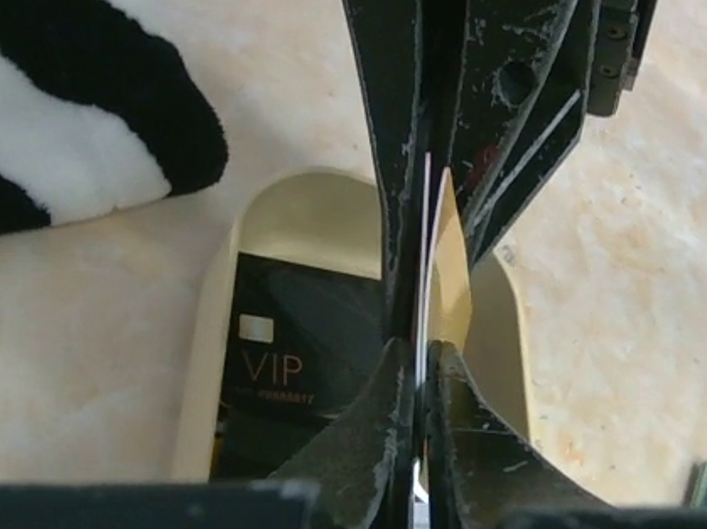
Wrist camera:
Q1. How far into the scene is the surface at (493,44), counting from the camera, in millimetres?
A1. 137

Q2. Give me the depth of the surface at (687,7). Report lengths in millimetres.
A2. 552

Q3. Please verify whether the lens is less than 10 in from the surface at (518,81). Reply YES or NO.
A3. YES.

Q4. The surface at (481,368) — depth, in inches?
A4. 9.9

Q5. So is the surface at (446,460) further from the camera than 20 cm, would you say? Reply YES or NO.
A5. NO.

